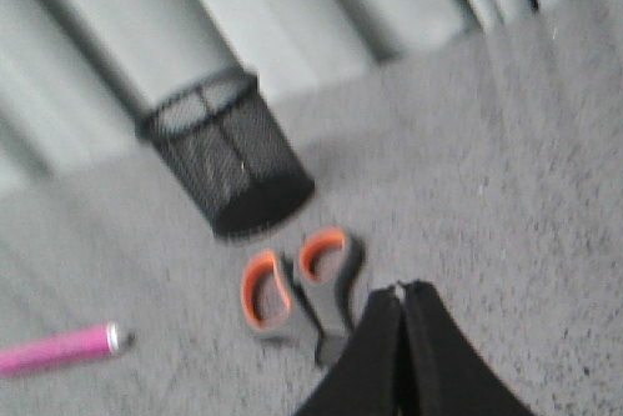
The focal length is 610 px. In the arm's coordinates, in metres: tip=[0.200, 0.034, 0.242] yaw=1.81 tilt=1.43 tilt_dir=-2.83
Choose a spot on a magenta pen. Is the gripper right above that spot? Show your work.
Magenta pen: pixel (104, 340)
Spot straight below the gripper: below the picture
Gap right in the picture ≈ -0.246 m
Gap up in the picture ≈ 0.191 m
Picture right, in the arm's axes = (cos(yaw), sin(yaw)) = (cos(1.81), sin(1.81)) = (-0.237, 0.972)
Picture up, in the arm's axes = (-sin(yaw), cos(yaw)) = (-0.972, -0.237)
Move = gap right · picture right + gap up · picture up = -0.246 · (-0.237, 0.972) + 0.191 · (-0.972, -0.237) = (-0.127, -0.284) m
New position = tip + move = (0.200, 0.034) + (-0.127, -0.284) = (0.073, -0.250) m
Length of the move = √((-0.127)² + (-0.284)²) = 0.311 m
Lined up (within 0.02 m)? 0.311 ≥ 0.02, so no
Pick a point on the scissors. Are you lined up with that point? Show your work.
Scissors: pixel (301, 306)
Spot straight below the gripper: below the picture
Gap right in the picture ≈ -0.109 m
Gap up in the picture ≈ 0.162 m
Picture right, in the arm's axes = (cos(yaw), sin(yaw)) = (cos(1.81), sin(1.81)) = (-0.237, 0.972)
Picture up, in the arm's axes = (-sin(yaw), cos(yaw)) = (-0.972, -0.237)
Move = gap right · picture right + gap up · picture up = -0.109 · (-0.237, 0.972) + 0.162 · (-0.972, -0.237) = (-0.132, -0.144) m
New position = tip + move = (0.200, 0.034) + (-0.132, -0.144) = (0.068, -0.110) m
Length of the move = √((-0.132)² + (-0.144)²) = 0.195 m
Lined up (within 0.02 m)? 0.195 ≥ 0.02, so no
